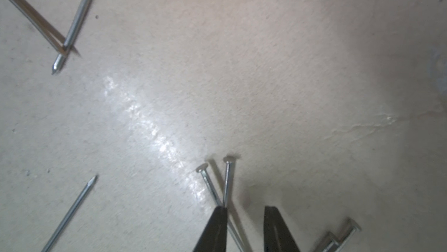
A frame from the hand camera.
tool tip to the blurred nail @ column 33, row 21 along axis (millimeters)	52
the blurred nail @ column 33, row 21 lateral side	left
